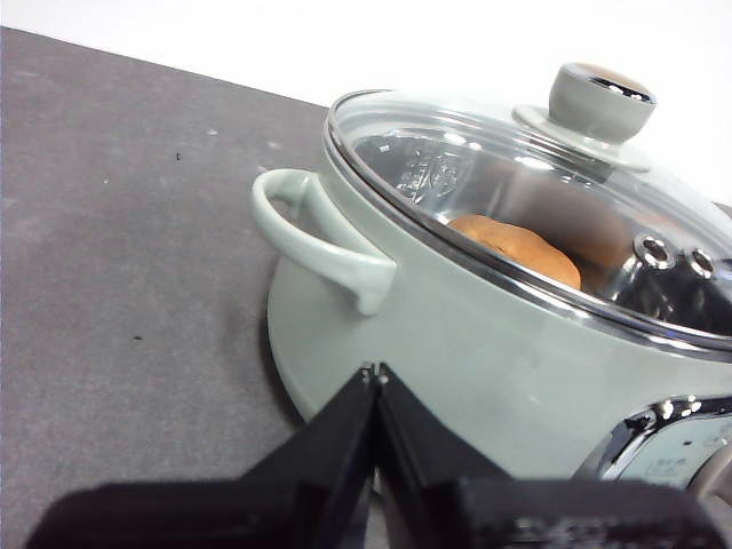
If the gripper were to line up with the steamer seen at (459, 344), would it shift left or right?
right
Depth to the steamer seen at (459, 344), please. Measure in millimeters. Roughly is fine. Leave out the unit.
176
